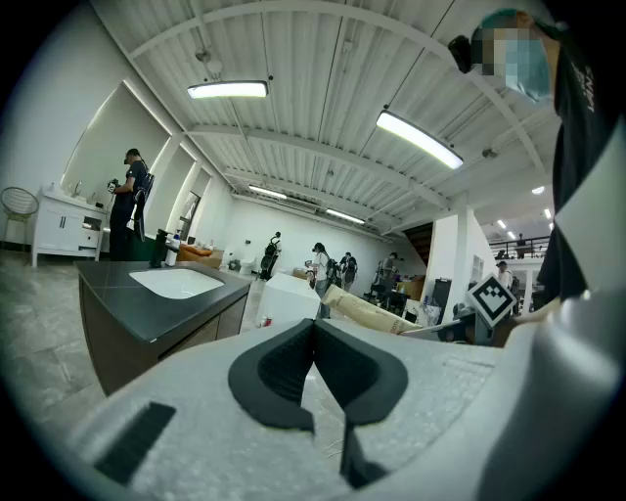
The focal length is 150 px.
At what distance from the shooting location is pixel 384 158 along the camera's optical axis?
2.171 m

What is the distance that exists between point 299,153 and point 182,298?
311.6 centimetres

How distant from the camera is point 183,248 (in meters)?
2.602

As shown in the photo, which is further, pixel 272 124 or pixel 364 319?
pixel 272 124

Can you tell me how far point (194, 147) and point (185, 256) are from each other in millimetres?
2698

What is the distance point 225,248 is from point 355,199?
4681 mm

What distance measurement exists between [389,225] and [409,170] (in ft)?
8.702

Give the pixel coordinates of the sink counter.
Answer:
[148, 312]

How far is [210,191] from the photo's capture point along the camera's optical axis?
390.1 cm

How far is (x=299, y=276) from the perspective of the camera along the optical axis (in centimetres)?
456.4

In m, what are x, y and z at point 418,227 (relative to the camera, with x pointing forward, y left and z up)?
(3.995, -3.232, 0.616)

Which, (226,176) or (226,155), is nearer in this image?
(226,155)

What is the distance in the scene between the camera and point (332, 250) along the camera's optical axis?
16.947ft

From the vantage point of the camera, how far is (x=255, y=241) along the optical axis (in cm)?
499.3

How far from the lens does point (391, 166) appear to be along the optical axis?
2304 mm

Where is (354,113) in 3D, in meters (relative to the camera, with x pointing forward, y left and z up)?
(1.549, -0.553, 1.797)

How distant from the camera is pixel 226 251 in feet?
15.918

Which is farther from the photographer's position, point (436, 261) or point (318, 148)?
point (436, 261)
